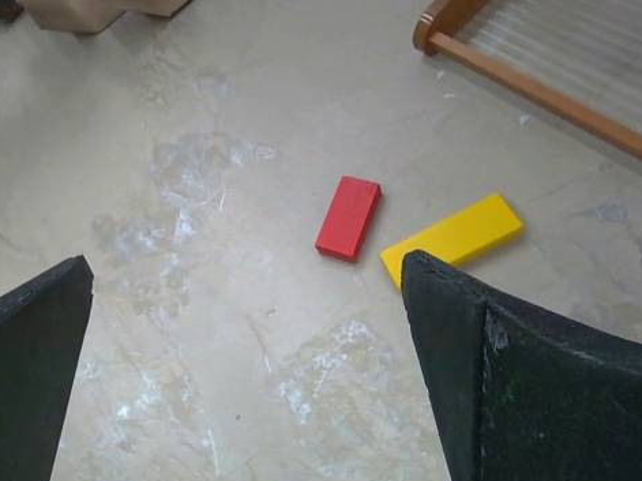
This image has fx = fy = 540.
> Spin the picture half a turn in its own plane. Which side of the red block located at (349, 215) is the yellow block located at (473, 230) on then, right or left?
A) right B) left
B) left
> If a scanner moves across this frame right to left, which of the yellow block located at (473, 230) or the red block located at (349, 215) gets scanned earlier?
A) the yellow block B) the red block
A) the yellow block
